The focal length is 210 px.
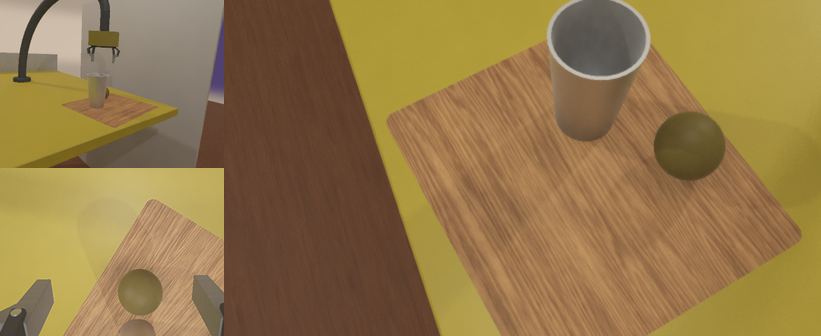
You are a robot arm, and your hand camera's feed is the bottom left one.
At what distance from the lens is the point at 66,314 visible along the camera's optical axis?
326 millimetres

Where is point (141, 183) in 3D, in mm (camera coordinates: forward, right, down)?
(246, 35, -82)

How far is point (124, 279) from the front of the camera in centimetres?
26.4

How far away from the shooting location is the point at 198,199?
0.251 m

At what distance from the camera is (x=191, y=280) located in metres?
0.297

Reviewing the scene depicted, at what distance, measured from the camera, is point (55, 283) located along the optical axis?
0.306m

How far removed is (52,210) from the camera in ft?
0.862

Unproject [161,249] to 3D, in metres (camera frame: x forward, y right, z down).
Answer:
(0.279, 0.066, -0.004)

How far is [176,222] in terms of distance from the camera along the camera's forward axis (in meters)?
0.264

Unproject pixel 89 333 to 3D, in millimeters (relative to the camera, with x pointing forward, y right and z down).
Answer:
(340, -33, 123)

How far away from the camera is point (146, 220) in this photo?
0.866 feet

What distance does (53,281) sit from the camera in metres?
0.304
